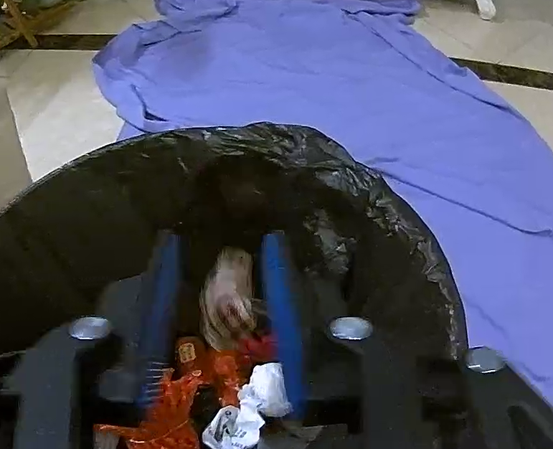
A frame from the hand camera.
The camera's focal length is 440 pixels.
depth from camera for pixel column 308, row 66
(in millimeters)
Looks like 1161 mm.

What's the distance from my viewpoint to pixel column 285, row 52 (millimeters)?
I'd estimate 1202 mm.

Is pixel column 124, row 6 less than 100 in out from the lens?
yes

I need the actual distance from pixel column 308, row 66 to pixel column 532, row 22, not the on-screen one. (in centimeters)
Estimated: 97.1 cm.

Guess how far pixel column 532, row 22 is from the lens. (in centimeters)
It's about 135.6 cm away.

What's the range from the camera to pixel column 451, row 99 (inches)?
It's about 42.7 in away.

